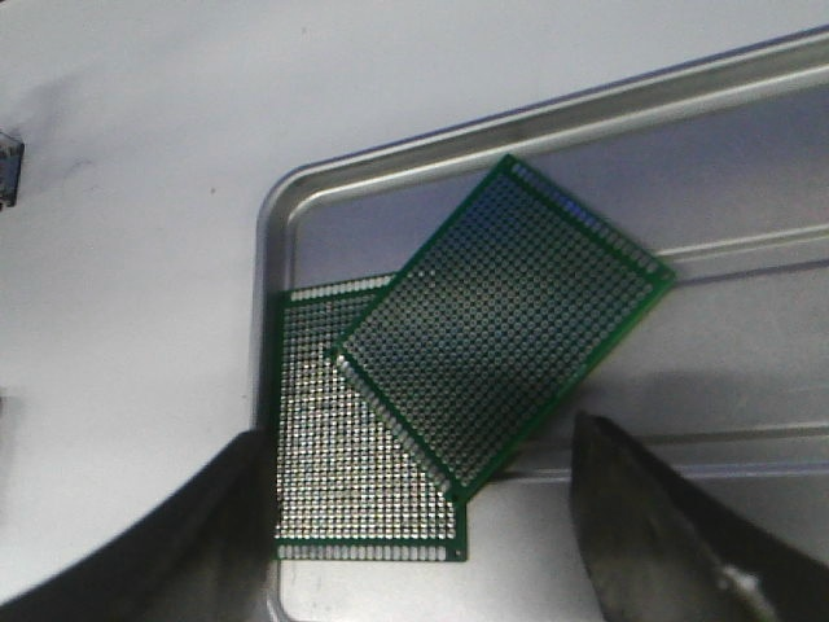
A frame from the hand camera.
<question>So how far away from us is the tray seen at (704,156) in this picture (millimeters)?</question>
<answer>166 millimetres</answer>
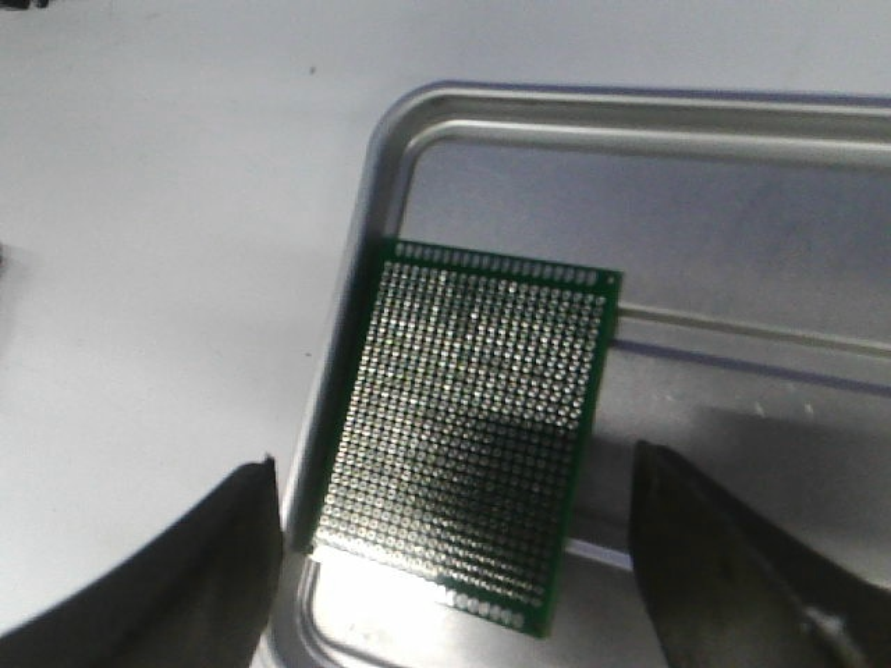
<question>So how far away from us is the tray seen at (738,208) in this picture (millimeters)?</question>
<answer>149 millimetres</answer>
